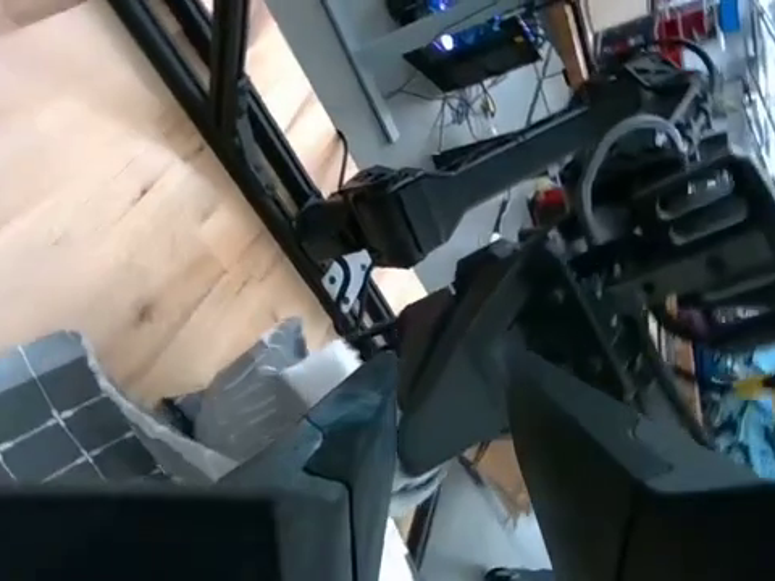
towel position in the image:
(x=28, y=422)
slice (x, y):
Not in this picture.
